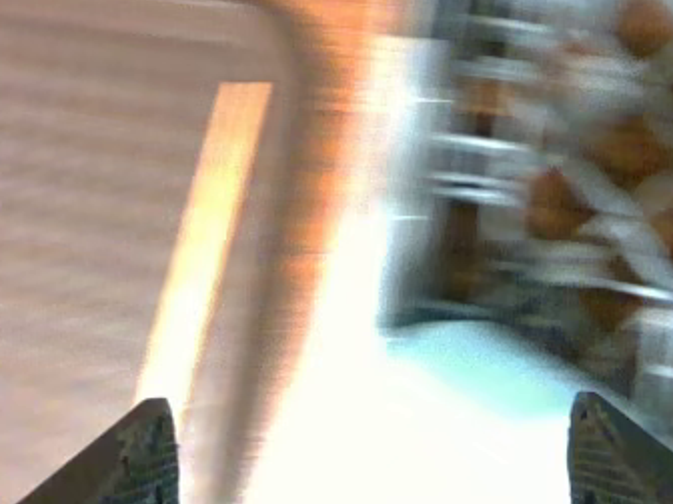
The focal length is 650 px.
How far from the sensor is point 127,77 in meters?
0.299

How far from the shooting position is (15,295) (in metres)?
0.299

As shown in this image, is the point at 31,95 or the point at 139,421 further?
the point at 31,95

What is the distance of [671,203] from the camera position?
9.54 inches

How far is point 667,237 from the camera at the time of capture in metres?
0.240

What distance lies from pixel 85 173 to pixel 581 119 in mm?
217

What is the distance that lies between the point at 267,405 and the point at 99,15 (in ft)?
0.637

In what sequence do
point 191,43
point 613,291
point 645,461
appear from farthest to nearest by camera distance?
point 191,43 > point 613,291 > point 645,461

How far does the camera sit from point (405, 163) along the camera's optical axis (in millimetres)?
195

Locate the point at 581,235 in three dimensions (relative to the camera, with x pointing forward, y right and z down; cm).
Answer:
(24.7, 9.6, -0.7)

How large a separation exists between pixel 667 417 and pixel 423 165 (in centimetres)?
12.8

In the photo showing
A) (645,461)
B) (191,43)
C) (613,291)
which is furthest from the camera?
(191,43)

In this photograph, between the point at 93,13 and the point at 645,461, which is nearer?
the point at 645,461

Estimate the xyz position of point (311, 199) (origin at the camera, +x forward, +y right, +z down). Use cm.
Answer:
(27.9, -1.0, -2.3)

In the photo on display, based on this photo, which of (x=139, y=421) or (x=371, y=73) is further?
(x=371, y=73)

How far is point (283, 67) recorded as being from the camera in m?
0.282

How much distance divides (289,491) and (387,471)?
0.134 feet

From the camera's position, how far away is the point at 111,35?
11.88 inches

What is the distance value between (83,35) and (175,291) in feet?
0.423

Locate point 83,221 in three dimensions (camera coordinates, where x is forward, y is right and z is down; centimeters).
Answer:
(29.6, -11.2, -1.4)

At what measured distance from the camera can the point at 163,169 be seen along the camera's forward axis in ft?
0.955

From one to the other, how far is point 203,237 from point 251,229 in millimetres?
22

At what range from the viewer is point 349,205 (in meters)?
0.276
